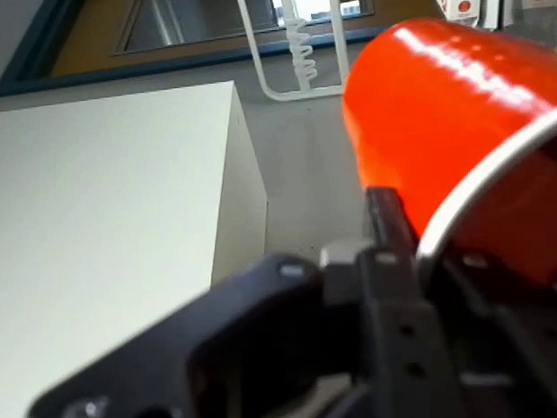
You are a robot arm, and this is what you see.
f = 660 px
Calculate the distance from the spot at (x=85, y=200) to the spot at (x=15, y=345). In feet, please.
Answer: 1 foot.
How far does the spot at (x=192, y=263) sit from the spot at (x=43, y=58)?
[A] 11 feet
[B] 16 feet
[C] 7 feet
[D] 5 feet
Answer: [C] 7 feet
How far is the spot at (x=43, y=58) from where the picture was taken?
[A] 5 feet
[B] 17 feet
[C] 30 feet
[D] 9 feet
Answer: [D] 9 feet
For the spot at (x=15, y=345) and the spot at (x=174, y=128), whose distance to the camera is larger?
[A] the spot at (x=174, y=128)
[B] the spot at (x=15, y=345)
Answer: [A] the spot at (x=174, y=128)
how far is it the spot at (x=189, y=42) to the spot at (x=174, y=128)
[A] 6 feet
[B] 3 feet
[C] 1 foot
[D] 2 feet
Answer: [A] 6 feet
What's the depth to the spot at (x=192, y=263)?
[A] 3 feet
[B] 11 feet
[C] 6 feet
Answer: [A] 3 feet
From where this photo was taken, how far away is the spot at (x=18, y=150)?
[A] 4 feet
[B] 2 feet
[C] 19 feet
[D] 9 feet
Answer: [A] 4 feet
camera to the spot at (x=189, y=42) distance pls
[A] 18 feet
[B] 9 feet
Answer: [B] 9 feet
